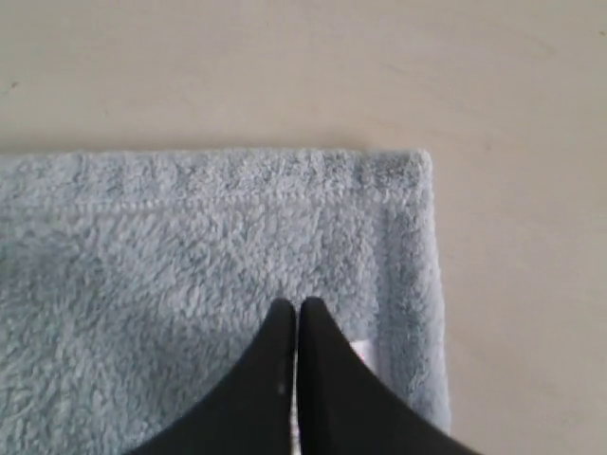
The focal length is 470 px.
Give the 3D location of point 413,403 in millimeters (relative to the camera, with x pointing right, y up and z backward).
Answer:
(36, -63, -151)

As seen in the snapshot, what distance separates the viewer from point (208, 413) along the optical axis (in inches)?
2.69

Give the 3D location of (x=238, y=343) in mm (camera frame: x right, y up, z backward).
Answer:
(-20, -43, -148)

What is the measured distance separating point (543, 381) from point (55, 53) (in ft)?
0.654

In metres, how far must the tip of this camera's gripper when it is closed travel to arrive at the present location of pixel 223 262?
0.043

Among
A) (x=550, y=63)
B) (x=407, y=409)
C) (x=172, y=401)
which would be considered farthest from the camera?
(x=550, y=63)

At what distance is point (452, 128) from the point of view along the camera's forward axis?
0.177 metres

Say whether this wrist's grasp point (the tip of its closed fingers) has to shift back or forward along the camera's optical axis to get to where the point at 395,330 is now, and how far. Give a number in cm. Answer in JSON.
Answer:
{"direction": "forward", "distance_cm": 3.6}

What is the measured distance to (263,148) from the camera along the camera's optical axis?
16.2 cm

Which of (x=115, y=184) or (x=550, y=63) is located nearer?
(x=115, y=184)

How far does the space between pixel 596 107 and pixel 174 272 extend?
17.4 cm

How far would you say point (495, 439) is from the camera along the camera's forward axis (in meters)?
0.154

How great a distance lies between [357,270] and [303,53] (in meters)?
0.082

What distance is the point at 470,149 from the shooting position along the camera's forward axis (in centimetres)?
17.6

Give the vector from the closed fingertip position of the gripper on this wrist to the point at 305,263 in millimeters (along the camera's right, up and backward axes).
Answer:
(2, 12, -36)

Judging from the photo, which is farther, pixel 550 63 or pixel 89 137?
pixel 550 63

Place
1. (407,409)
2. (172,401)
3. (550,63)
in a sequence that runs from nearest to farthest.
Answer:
(407,409), (172,401), (550,63)

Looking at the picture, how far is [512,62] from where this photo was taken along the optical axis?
0.614ft

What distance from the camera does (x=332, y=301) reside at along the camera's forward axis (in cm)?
15.4

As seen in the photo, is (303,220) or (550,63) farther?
(550,63)

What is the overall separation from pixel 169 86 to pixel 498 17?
0.437 ft

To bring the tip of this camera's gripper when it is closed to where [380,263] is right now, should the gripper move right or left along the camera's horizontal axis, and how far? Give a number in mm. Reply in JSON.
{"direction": "right", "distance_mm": 28}

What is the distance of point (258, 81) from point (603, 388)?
16.2 centimetres

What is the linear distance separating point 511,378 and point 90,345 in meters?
0.136

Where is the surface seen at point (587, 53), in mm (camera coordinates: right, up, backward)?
(117, 63, -194)

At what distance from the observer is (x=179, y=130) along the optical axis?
0.523ft

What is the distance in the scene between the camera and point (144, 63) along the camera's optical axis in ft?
0.535
